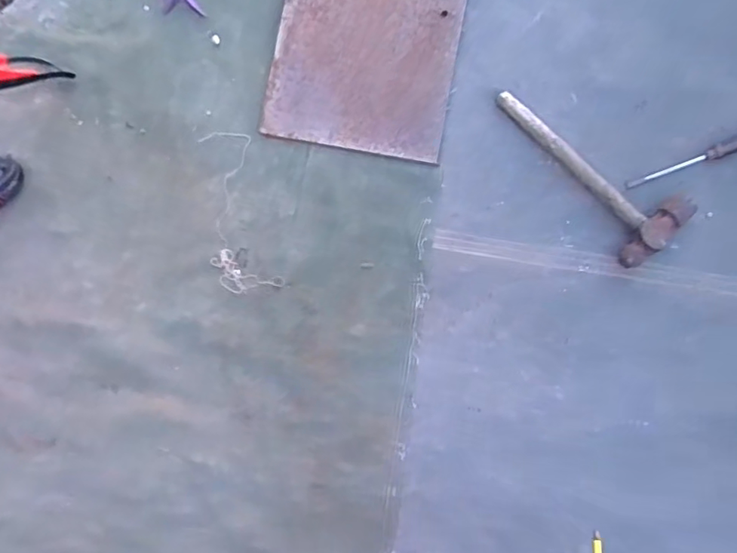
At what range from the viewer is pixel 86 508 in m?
0.805

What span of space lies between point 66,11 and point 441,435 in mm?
799

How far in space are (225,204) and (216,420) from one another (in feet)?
0.988

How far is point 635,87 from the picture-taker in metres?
0.771

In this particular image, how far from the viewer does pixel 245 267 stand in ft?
2.602

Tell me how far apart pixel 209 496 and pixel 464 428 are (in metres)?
0.351

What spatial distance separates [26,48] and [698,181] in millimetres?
960

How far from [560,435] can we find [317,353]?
346 mm

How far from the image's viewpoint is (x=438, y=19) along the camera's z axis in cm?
77.6

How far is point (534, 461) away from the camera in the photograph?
736 mm

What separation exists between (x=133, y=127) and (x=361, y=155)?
1.072ft

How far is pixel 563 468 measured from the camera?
0.729 m

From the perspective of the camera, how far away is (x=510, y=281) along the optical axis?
754 mm

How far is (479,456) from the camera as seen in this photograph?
0.735 metres

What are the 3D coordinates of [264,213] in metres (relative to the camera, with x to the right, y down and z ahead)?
(-0.145, -0.089, 0.796)

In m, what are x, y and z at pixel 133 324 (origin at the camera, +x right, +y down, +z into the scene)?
(-0.326, 0.066, 0.804)

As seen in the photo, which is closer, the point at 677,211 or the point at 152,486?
the point at 677,211

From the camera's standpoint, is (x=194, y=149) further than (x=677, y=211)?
Yes

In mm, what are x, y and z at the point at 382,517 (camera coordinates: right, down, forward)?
(20, 329, 761)

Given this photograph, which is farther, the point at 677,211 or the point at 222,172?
the point at 222,172

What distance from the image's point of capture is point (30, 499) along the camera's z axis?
0.810 m
